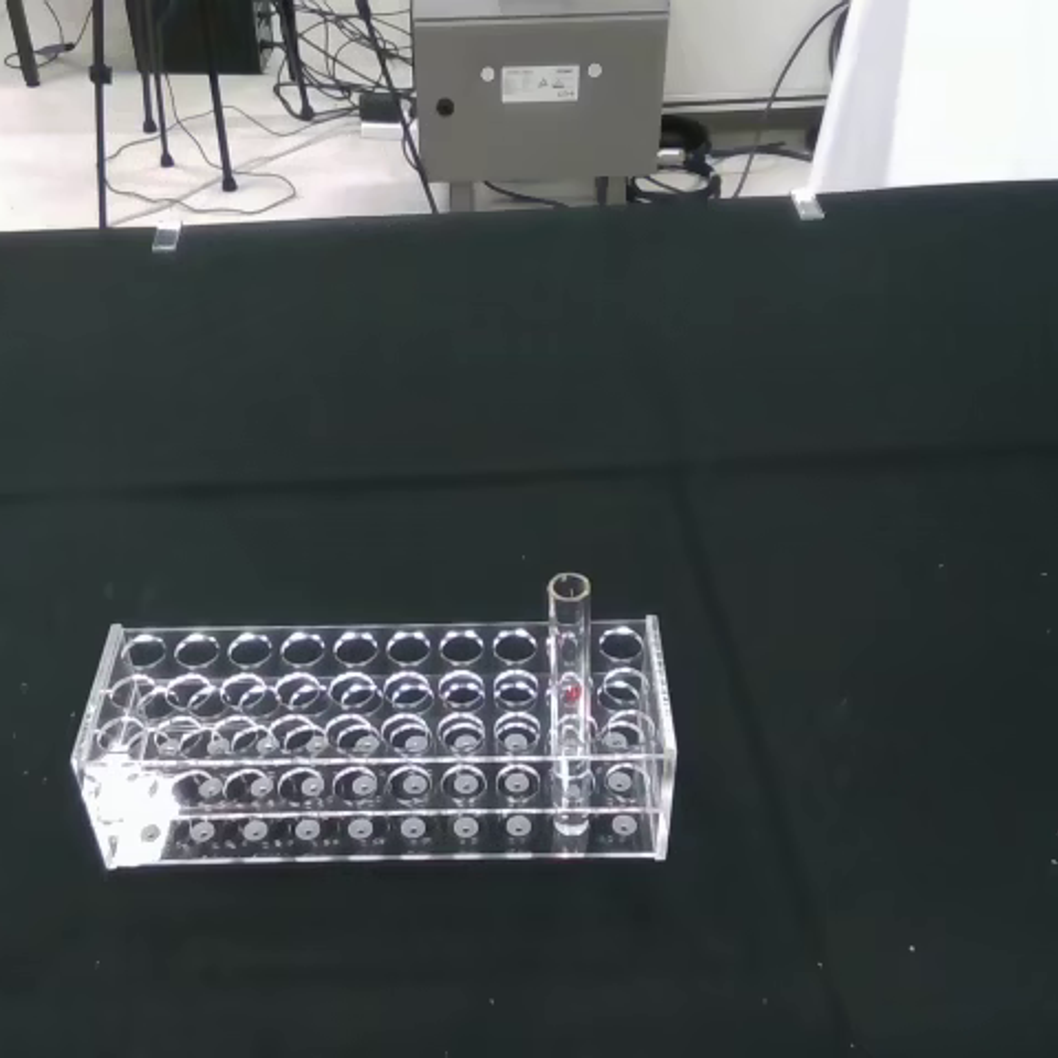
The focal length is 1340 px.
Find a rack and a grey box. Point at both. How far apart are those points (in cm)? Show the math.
Rack: at (373, 748), depth ≈ 59.0 cm
Grey box: at (538, 89), depth ≈ 196.8 cm
Difference in the image plane ≈ 75.6 cm
Depth difference = 196.8 - 59.0 = 137.8 cm
Straight-line distance = √(difference in the image plane² + depth difference²) = √(75.6² + 137.8²) = 157.2 cm
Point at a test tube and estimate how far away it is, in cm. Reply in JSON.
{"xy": [571, 702], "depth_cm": 54.9}
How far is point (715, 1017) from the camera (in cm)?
53.7
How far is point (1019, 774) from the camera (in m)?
0.627
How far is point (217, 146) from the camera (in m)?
2.631
